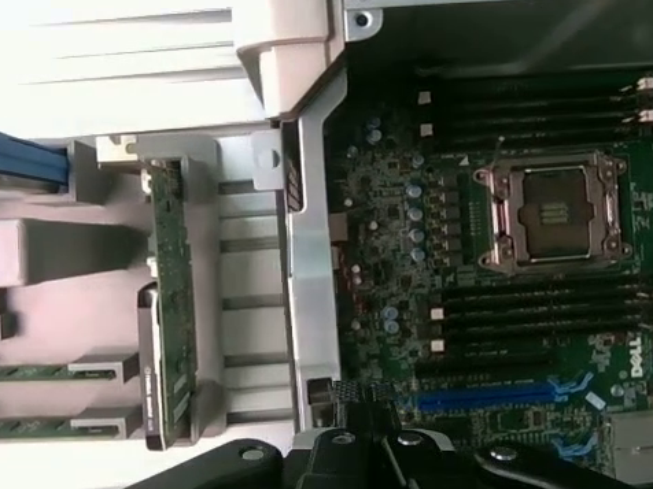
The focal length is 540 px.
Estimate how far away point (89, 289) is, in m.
0.36
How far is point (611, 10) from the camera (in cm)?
25.6
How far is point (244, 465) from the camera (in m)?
0.10
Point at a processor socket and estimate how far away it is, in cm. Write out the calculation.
Position in the image: (553, 212)
Endpoints: (491, 218), (617, 210)
Apparent size = √((617 − 491)² + (218 − 210)²) = 126 px
Actual size ≈ 8.4 cm
Depth = focal length × actual size / apparent size = 540 × 8.4 / 126 = 36.0 cm
